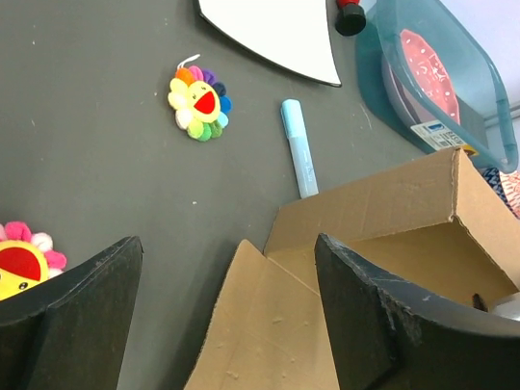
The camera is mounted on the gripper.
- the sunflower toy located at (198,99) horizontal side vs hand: left
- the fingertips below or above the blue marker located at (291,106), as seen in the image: below
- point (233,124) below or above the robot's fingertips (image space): above
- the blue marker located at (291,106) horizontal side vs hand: right
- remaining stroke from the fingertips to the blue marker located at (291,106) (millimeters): 273
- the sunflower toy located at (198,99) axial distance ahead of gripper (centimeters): 21.1
